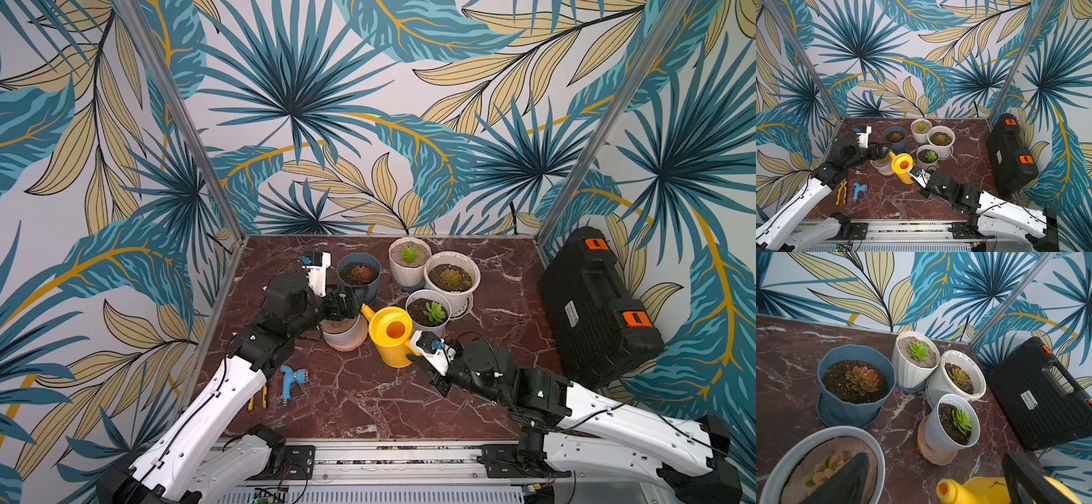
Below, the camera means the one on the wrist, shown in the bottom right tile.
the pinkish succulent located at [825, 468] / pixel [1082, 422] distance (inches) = 26.8
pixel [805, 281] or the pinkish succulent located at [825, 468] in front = pinkish succulent located at [825, 468]
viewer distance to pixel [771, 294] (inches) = 15.5
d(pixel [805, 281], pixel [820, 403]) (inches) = 11.9
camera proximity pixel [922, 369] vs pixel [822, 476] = pixel [822, 476]
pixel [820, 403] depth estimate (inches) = 13.2
